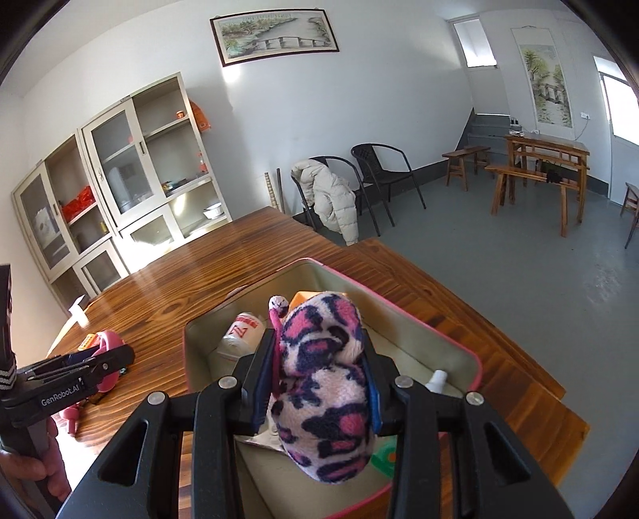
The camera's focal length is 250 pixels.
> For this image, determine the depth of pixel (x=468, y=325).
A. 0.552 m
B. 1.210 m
A
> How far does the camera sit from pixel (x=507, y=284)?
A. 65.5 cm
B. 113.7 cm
B
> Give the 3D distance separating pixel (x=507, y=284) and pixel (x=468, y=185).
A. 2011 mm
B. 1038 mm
A
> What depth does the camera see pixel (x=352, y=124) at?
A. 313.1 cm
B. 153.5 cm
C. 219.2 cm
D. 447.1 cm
C
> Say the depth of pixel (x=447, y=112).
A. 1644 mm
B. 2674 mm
B
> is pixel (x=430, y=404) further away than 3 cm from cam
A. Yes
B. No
A
